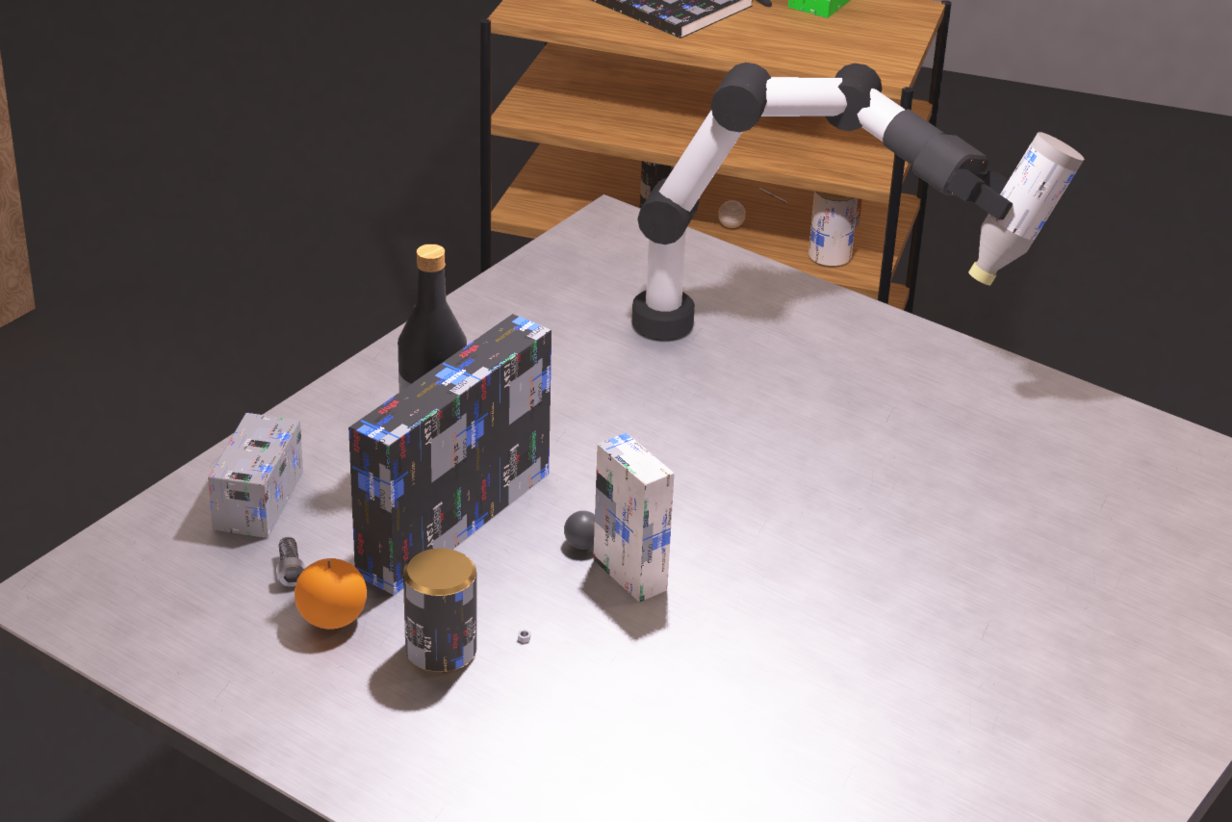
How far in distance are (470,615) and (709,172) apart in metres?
0.699

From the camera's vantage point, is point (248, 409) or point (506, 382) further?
point (248, 409)

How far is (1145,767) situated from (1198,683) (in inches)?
5.88

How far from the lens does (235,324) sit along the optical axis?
4.211m

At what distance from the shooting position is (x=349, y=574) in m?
2.330

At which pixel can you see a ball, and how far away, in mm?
(580, 529), 2452 mm

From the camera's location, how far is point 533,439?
2534mm

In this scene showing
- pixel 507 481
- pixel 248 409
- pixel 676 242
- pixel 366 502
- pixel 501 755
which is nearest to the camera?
pixel 501 755

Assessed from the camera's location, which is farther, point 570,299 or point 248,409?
point 248,409

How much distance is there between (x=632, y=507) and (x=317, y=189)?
8.009ft

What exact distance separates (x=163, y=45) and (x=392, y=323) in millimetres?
1310

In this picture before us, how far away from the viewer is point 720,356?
280.6 cm

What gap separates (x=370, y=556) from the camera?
2.396m

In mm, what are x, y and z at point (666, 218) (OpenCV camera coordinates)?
(61, -235, 2734)

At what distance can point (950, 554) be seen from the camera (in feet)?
8.177

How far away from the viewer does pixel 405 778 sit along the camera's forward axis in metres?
2.178

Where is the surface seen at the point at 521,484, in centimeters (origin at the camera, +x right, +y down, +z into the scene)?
(-10.7, 8.3, 254.7)

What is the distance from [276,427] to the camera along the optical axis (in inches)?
99.34

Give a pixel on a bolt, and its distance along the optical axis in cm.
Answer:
[289,562], 239.5 cm
